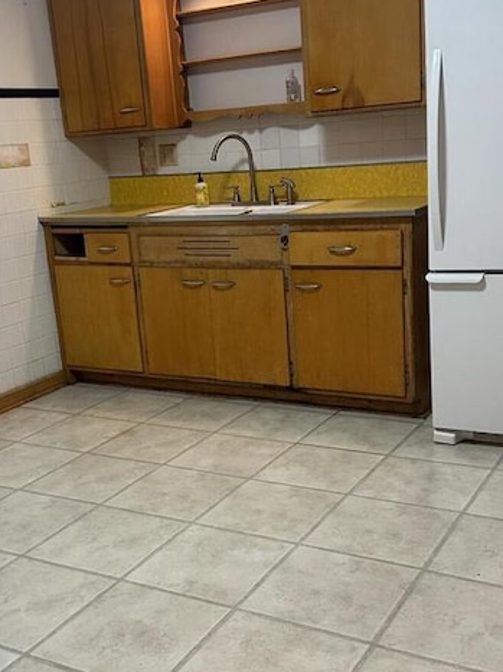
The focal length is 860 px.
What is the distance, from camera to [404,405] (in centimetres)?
374

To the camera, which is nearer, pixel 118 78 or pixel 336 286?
pixel 336 286

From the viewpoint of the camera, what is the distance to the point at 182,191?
4.72 m

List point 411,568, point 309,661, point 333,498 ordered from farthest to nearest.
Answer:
point 333,498 > point 411,568 > point 309,661

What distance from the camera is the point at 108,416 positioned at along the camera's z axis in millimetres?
4115

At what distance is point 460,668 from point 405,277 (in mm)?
1835

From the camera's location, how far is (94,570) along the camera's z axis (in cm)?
262

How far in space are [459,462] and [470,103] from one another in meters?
1.30

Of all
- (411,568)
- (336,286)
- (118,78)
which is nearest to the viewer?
(411,568)

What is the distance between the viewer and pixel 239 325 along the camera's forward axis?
401 centimetres

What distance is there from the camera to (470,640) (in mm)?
2130

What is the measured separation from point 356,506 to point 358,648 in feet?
2.65

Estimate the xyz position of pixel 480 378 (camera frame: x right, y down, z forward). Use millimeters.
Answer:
(855, 160, 3235)

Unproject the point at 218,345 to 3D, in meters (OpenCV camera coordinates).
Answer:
(-0.16, 0.05, 4.11)

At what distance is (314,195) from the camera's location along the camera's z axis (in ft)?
14.2

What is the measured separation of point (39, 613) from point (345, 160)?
2.67m

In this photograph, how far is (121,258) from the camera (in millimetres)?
4288

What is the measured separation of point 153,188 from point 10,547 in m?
2.53

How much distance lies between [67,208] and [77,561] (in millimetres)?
2466

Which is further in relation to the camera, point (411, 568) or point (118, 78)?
point (118, 78)

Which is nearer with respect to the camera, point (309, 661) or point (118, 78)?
point (309, 661)

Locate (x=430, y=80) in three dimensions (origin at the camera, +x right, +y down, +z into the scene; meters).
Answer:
(0.63, -0.90, 3.08)

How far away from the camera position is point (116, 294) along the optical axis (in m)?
4.35
